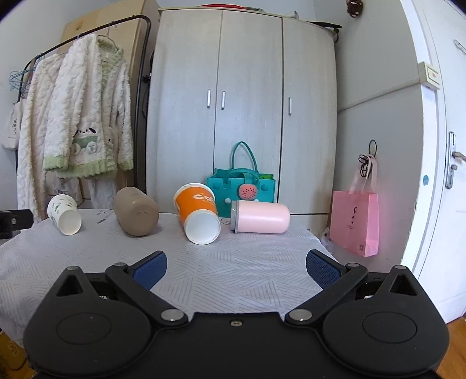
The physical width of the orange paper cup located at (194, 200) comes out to 3 inches.
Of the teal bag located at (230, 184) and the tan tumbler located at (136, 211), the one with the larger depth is the teal bag.
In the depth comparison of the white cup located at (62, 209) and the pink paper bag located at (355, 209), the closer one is the white cup.
